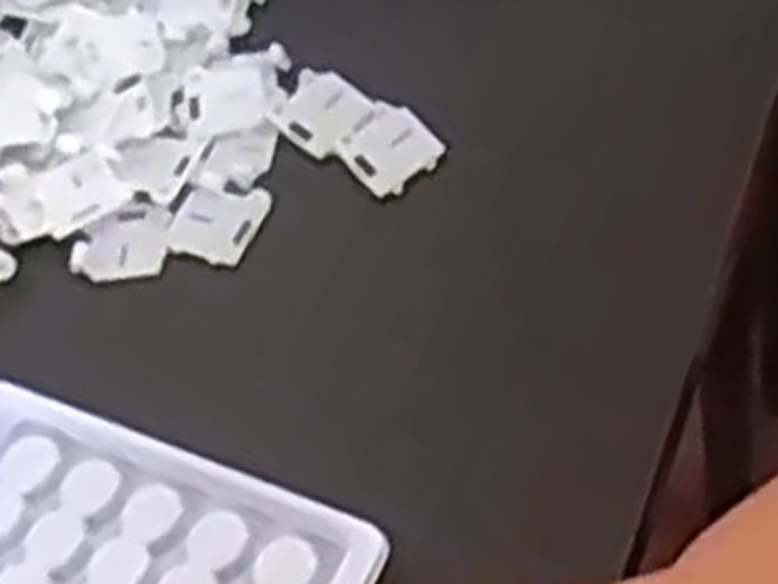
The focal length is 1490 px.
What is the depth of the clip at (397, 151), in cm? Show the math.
Edge pixels: (373, 105), (436, 169)
True span ≈ 2.2 cm
Apparent span = √((436 - 373)² + (169 - 105)²) = 90 px
Distance = focal length × true span / apparent span = 1490 × 2.2 / 90 = 36.4 cm
